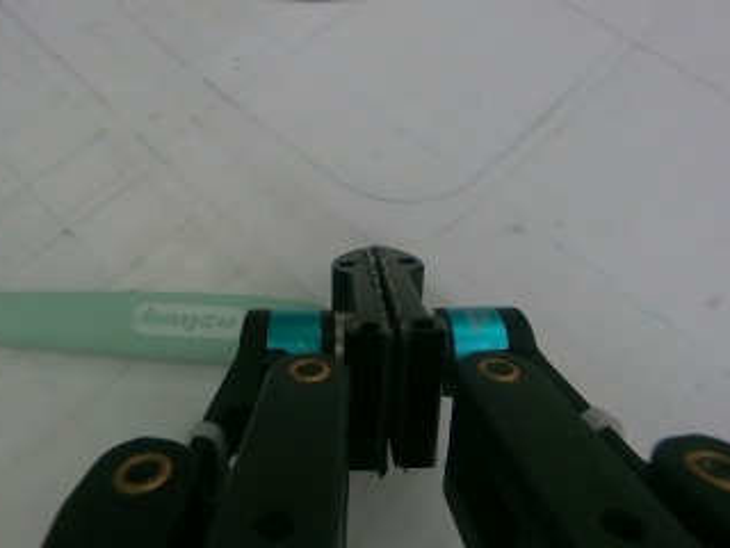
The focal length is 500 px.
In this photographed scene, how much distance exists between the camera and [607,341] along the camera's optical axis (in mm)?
113

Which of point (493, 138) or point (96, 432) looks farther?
point (493, 138)

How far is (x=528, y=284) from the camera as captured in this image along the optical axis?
0.117m

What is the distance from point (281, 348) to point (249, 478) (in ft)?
0.102

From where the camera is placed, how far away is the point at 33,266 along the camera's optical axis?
11.1cm

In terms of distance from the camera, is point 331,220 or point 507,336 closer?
point 507,336

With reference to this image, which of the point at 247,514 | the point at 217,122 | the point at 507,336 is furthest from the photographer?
the point at 217,122

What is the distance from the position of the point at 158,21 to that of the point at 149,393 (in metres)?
0.114

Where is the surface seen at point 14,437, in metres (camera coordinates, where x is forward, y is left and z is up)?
(0.095, 0.072, -0.034)

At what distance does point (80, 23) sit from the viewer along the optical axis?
0.144 metres

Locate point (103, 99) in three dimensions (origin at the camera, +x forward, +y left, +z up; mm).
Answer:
(132, 73, 49)

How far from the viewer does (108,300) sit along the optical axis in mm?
105

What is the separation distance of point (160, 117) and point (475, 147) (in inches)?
3.35

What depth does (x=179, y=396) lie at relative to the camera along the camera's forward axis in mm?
101

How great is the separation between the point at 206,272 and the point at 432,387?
0.063m

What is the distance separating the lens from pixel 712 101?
143mm

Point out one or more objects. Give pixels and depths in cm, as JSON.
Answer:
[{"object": "green handle", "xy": [53, 320], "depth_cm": 10.1}]

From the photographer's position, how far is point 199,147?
0.128 m
